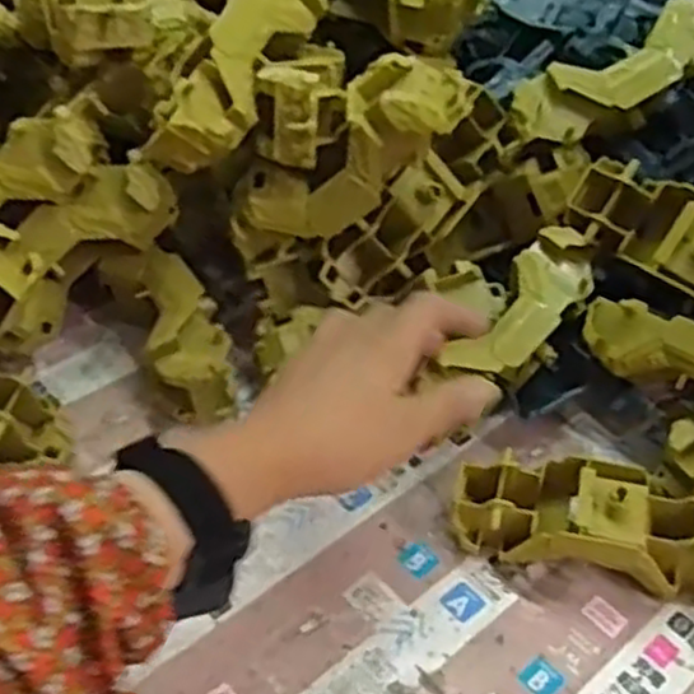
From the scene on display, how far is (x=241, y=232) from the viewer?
580 millimetres

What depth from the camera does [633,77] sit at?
0.581 m

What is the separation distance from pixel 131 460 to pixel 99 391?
0.226m

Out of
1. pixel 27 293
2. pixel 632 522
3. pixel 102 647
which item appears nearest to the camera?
pixel 102 647

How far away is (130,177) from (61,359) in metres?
0.140

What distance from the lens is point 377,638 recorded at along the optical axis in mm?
481

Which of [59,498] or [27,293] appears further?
[27,293]

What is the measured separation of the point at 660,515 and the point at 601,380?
116mm

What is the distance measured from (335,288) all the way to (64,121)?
18.9cm

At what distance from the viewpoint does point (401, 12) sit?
0.623m

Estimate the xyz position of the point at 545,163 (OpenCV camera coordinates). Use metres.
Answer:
(0.134, -0.122, 0.603)

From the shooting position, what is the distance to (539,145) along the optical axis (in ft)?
1.974

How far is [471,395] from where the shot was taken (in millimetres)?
452

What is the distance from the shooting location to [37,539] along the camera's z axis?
12.75 inches

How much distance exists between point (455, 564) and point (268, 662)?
0.398 feet

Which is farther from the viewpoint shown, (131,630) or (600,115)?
(600,115)

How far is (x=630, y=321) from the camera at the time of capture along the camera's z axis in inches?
21.63

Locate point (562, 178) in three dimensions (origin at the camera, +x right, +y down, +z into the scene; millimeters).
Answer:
(143, -111, 595)

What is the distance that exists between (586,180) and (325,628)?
1.067 ft

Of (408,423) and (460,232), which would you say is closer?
(408,423)

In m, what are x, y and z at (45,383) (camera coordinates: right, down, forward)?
(-0.200, 0.025, 0.606)

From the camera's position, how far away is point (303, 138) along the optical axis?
1.739ft

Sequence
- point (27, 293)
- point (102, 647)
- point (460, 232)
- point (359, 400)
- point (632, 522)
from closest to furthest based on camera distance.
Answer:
1. point (102, 647)
2. point (359, 400)
3. point (632, 522)
4. point (27, 293)
5. point (460, 232)
